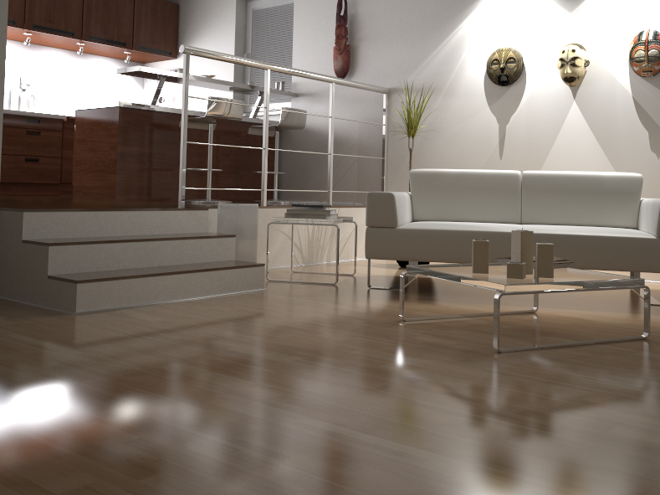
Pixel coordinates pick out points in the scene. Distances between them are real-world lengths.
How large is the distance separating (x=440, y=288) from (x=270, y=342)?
6.25ft

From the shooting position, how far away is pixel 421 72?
6.19 m

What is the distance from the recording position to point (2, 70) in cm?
372

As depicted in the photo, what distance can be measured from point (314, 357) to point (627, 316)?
1844mm

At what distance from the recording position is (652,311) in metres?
3.86

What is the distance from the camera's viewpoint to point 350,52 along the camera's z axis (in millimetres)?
6606

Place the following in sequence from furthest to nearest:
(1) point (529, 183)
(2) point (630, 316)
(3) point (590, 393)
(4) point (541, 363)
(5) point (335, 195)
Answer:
(5) point (335, 195)
(1) point (529, 183)
(2) point (630, 316)
(4) point (541, 363)
(3) point (590, 393)

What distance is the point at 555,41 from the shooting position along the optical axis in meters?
5.43

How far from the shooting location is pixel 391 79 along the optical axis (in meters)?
6.39

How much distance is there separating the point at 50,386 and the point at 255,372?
0.61 m

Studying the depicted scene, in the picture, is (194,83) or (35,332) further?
(194,83)

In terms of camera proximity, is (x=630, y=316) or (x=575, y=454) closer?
(x=575, y=454)

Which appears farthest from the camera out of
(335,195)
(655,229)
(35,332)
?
(335,195)

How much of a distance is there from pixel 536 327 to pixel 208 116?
11.1 feet

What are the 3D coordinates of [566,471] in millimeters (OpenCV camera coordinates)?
(507, 472, 1642)

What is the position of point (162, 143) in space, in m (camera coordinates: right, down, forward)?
(-1.41, -0.87, 6.11)

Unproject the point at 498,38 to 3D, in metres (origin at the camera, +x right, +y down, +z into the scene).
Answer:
(1.36, -1.67, 5.72)

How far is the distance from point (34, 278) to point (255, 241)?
1.56 metres

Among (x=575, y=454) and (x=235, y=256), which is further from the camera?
(x=235, y=256)

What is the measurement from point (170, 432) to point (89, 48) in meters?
6.84

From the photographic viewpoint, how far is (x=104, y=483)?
1516mm

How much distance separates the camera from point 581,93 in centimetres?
533

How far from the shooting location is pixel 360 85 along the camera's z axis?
20.0 feet
